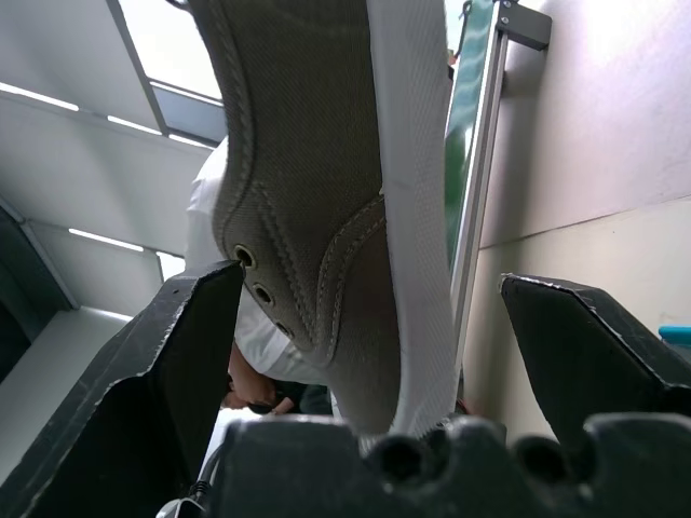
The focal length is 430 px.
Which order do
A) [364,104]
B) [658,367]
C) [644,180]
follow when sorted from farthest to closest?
[644,180]
[364,104]
[658,367]

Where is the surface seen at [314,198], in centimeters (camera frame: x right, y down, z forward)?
(-0.6, -1.4, 10.0)

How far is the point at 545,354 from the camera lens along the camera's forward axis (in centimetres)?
8.8

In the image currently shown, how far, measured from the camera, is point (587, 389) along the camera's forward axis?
0.074 meters

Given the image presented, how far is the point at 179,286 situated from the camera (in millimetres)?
77

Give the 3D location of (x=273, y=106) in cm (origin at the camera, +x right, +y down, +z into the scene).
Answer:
(-1.4, -3.1, 8.7)

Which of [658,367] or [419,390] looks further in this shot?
[419,390]

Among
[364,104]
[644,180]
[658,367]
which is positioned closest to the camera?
[658,367]

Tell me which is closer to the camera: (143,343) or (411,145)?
(143,343)

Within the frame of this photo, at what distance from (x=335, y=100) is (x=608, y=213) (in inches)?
11.31

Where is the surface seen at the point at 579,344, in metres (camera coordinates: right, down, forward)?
(0.043, 0.016, 0.076)

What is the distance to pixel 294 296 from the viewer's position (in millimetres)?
114

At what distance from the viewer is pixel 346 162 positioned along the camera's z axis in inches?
3.73

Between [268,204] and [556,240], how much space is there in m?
0.317

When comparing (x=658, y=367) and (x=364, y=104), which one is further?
(x=364, y=104)

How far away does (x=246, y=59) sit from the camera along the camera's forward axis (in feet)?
0.269

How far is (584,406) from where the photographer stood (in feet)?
0.247

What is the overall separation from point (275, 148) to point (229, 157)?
0.043ft

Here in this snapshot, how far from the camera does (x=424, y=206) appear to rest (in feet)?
0.309

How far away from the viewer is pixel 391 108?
0.280 feet

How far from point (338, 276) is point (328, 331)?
0.019m

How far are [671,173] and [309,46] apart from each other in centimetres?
27.4
